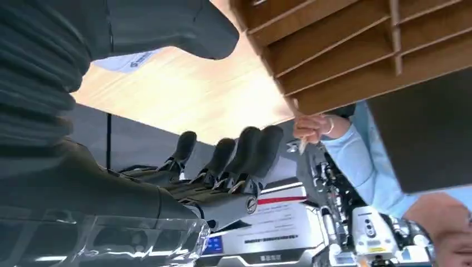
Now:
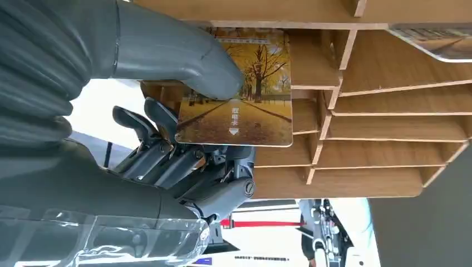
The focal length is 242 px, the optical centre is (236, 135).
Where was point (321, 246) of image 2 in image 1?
[327, 212]
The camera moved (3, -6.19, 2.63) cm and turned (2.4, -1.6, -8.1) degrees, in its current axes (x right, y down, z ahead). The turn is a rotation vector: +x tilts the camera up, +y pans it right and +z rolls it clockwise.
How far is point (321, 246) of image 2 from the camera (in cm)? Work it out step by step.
Same point in image 1: (327, 212)
Lens distortion: small
With the camera's turn undone = (327, 212) rotated by (-2.4, 1.6, 8.1) degrees = (323, 237)
Shift in y = 237 - 246 = -9 px, too small to triangulate
Depth by eye: about 195.9 cm
